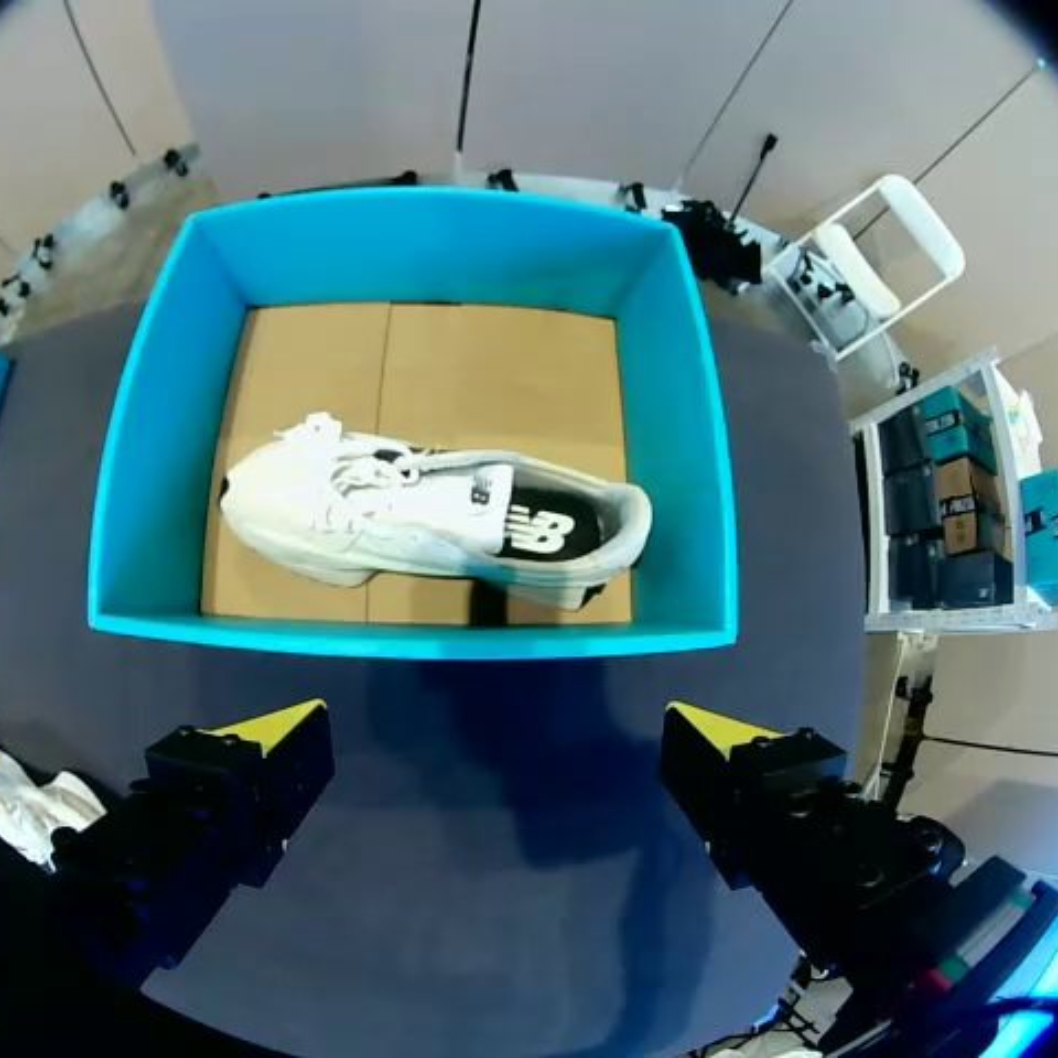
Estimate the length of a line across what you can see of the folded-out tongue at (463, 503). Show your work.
Actual size ~ 6.3 cm
Endpoints: (398, 494), (505, 509)
Size in pixels = sqrt((505 - 398)**2 + (509 - 494)**2) = 108 px
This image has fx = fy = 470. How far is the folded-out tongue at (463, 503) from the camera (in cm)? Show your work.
Depth = focal length * actual size / size in pixels = 470 * 6.3 / 108 = 27.4 cm
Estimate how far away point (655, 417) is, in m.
0.329
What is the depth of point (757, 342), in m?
0.438
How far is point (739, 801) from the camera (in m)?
0.071
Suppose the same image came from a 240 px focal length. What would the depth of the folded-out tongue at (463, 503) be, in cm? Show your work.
Depth = focal length * actual size / size in pixels = 240 * 6.3 / 108 = 14.0 cm
